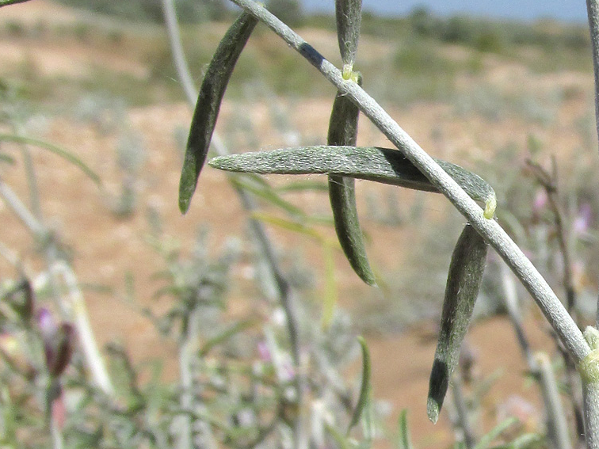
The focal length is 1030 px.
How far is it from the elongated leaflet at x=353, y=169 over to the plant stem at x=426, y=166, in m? Approximately 0.008m
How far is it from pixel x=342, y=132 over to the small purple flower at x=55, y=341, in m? Approximately 0.107m
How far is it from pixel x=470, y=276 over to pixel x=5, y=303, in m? Approximately 0.172m
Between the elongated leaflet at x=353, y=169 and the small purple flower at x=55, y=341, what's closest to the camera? The elongated leaflet
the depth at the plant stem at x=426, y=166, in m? Approximately 0.094m
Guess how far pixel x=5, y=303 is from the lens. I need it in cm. Approximately 24.1cm
